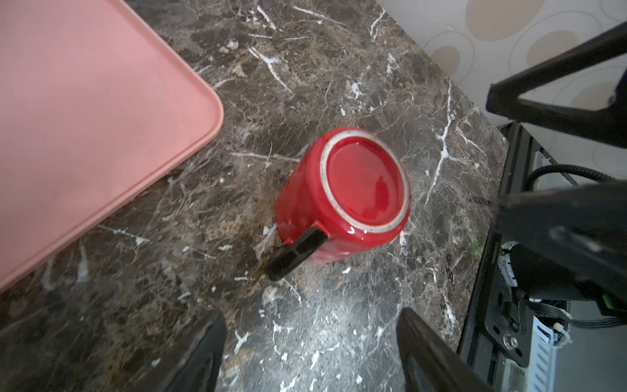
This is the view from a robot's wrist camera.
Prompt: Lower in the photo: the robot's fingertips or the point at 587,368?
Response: the point at 587,368

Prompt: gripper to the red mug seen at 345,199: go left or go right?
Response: right

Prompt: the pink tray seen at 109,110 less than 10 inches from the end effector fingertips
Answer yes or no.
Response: yes

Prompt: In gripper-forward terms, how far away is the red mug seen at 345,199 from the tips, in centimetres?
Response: 5.9 centimetres

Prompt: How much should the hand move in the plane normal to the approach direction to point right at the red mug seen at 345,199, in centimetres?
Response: right: 2.1 centimetres, then up: 2.4 centimetres

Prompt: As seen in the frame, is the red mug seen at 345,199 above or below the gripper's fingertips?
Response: above

